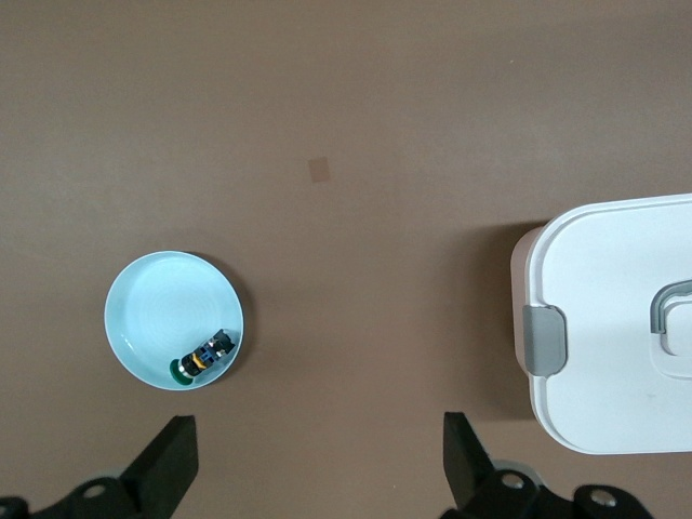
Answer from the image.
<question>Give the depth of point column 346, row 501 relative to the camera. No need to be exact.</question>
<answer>57 centimetres</answer>
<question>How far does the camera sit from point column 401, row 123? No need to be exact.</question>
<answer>51 centimetres</answer>
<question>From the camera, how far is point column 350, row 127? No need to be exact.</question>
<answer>52 centimetres</answer>
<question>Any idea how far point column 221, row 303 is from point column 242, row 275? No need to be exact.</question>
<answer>5 centimetres</answer>
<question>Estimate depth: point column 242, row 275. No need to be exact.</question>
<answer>55 centimetres</answer>
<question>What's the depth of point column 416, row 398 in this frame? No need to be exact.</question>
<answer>55 centimetres</answer>
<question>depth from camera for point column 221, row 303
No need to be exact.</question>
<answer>55 centimetres</answer>
